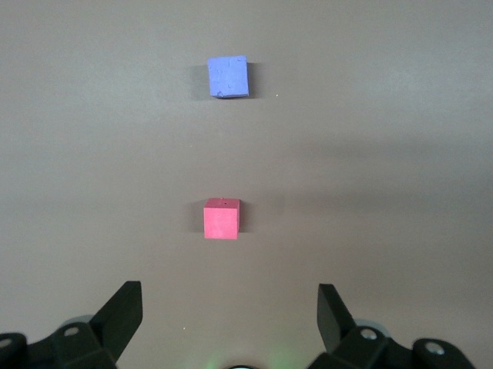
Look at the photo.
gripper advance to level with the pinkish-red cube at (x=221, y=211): 14.5 inches
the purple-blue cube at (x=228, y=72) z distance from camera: 18.6 inches
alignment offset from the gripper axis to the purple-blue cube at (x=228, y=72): 0.9 inches to the left; 8.6 inches up
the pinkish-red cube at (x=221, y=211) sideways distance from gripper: 1.5 inches to the left
